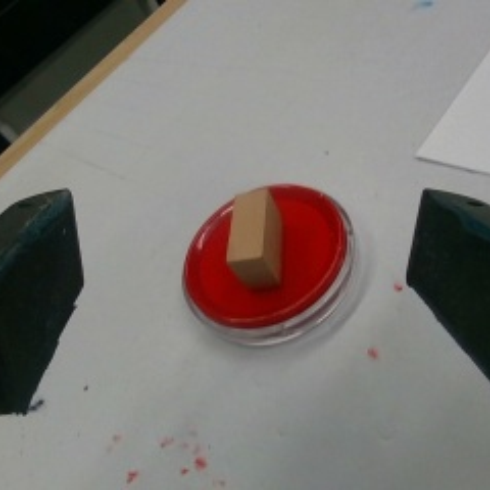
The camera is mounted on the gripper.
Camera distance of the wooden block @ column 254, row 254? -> I'd estimate 0.167m.
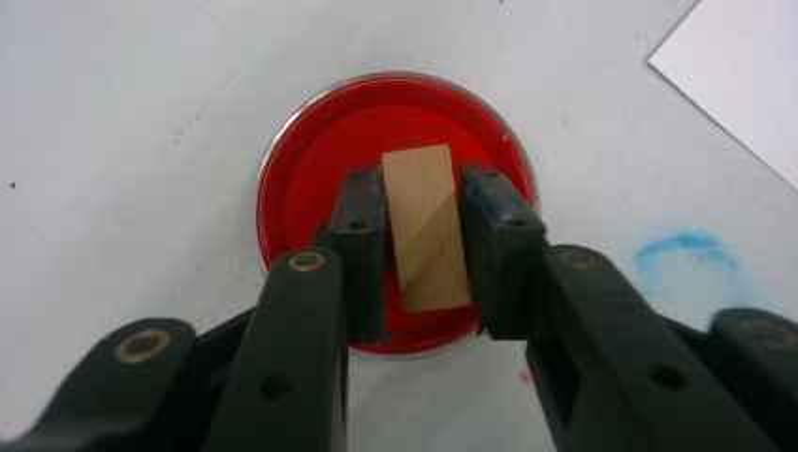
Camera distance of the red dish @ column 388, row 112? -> I'd estimate 0.115m.
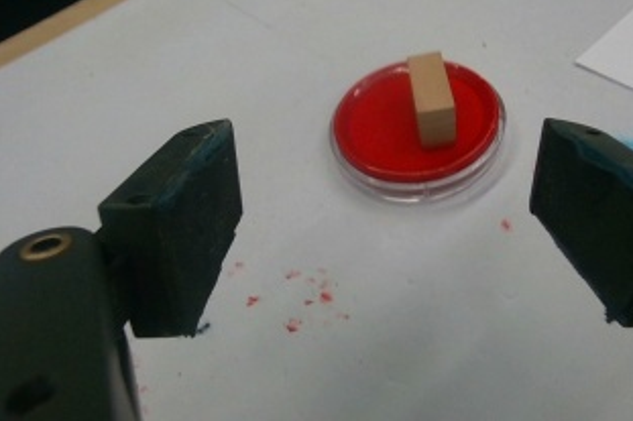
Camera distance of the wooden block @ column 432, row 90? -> I'd estimate 0.177m.
